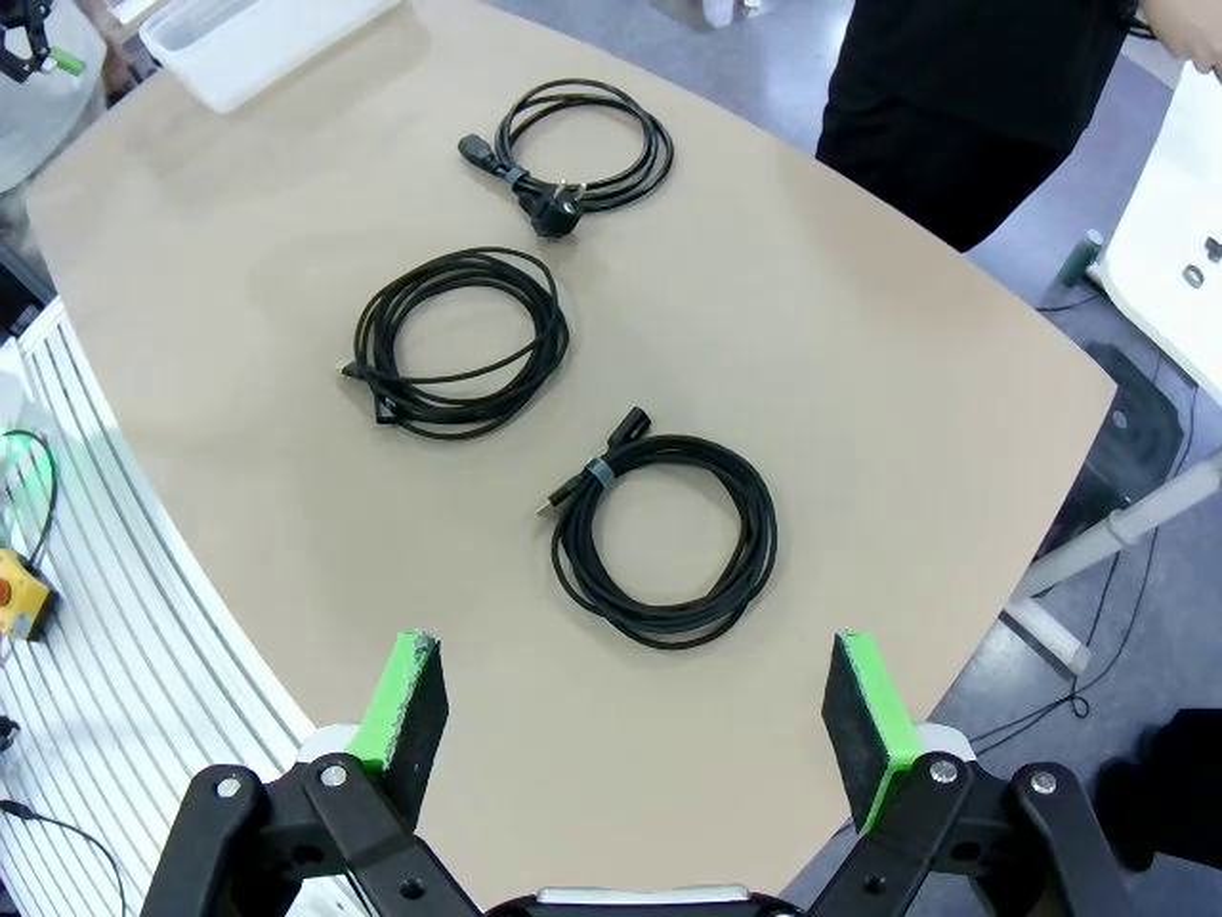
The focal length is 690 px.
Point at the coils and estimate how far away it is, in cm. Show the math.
Pixel: (667, 533)
Edge pixels: (592, 611), (742, 456)
Span in the image = sqrt((742 - 592)^2 + (611 - 456)^2) = 216 px
Physical span: about 13.5 cm
Distance from the camera = focal length * physical span / span in the image = 690 * 13.5 / 216 = 43.1 cm
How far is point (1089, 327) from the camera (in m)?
1.469
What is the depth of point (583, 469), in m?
0.443
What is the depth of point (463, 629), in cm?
42.6
